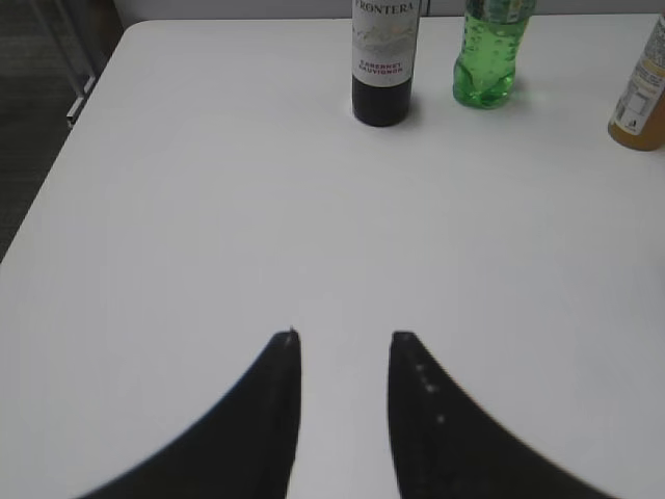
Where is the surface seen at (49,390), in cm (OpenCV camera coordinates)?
(-21.2, 11.5, 38.1)

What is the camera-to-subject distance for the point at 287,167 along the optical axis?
52.6 centimetres

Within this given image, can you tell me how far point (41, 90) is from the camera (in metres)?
1.967

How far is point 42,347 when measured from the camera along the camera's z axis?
0.404 metres

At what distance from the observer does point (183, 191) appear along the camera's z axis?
0.511 meters

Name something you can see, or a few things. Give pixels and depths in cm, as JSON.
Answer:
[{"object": "wine bottle", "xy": [383, 57], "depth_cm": 50.1}, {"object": "green bottle", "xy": [488, 57], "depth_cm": 53.8}, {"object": "juice bottle", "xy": [643, 87], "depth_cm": 48.2}]

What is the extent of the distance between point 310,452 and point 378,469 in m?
0.046

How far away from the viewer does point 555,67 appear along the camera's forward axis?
0.619 m

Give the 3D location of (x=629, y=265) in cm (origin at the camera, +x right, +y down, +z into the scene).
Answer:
(24.3, 2.6, 42.7)

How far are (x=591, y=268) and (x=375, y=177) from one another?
0.210m

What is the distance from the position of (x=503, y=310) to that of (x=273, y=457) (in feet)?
1.158

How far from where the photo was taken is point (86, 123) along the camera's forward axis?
0.593 m

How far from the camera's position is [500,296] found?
41.2cm

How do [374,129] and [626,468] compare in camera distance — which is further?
[374,129]

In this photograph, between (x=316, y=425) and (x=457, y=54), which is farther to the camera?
(x=457, y=54)

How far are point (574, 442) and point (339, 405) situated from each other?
0.157 metres

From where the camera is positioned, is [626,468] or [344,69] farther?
[344,69]

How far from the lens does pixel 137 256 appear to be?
0.459 m
